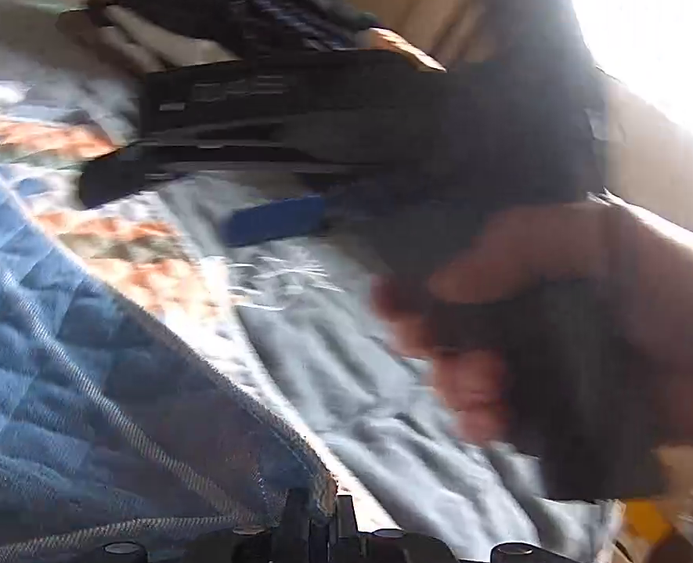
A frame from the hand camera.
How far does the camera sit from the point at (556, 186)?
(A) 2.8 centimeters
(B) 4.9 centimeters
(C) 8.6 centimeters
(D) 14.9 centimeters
(D) 14.9 centimeters
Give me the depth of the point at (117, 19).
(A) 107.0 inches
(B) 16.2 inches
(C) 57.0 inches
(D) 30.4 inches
(D) 30.4 inches
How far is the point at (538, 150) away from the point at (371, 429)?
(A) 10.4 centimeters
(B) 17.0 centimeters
(B) 17.0 centimeters
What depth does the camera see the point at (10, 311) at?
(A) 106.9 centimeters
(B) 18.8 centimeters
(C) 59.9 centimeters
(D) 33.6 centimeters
(B) 18.8 centimeters
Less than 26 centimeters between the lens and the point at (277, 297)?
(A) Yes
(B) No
(B) No
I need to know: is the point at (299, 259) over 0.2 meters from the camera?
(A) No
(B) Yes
(B) Yes
